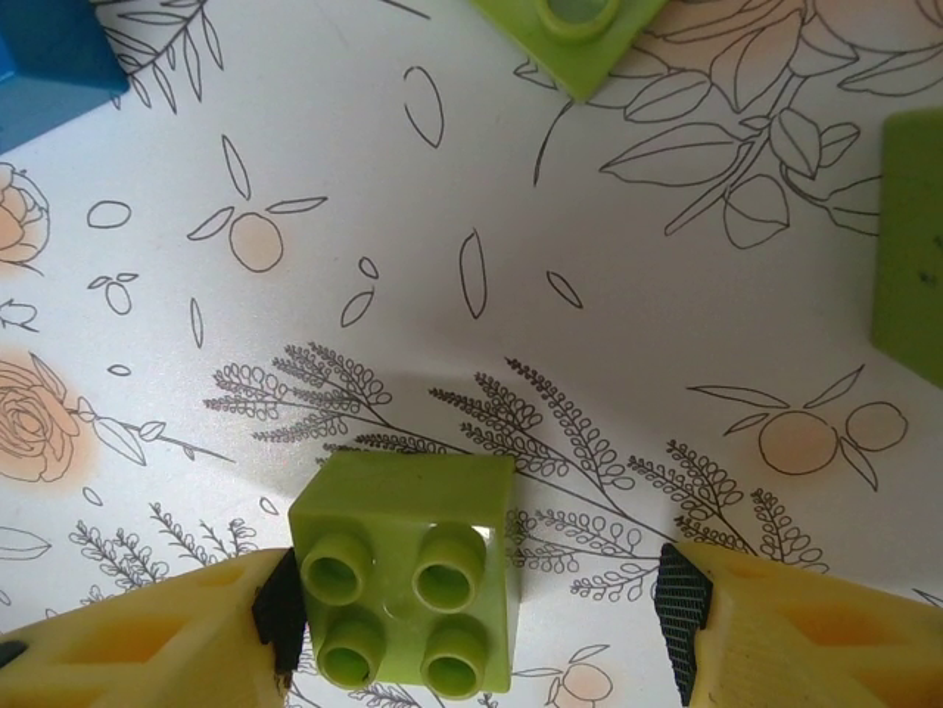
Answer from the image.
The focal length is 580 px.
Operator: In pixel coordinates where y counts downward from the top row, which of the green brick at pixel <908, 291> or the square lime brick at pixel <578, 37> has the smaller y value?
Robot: the square lime brick
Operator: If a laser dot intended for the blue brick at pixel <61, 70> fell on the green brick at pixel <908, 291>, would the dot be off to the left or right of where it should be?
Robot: right
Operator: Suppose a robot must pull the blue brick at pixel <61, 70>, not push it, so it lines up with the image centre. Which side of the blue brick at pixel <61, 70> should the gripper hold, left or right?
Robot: right
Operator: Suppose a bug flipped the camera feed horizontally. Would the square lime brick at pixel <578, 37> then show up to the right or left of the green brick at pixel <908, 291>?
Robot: right
